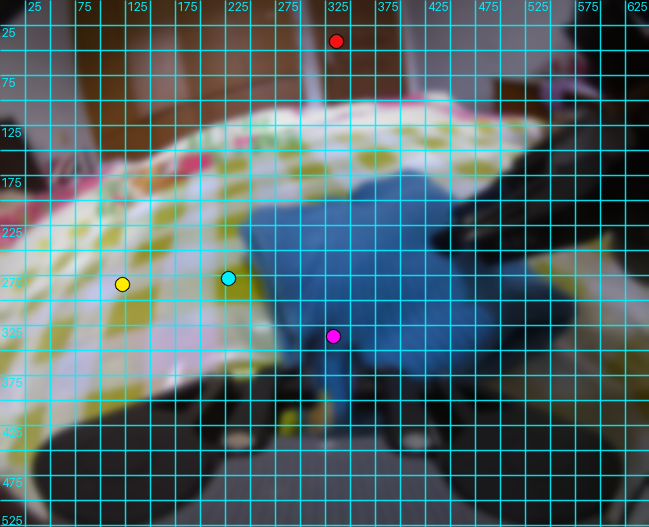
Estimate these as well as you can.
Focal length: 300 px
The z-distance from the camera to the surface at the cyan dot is 9.8 inches.
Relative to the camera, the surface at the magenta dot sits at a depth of 5.7 inches.
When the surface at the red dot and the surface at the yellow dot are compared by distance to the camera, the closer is the surface at the yellow dot.
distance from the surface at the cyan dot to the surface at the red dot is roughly 116.5 inches
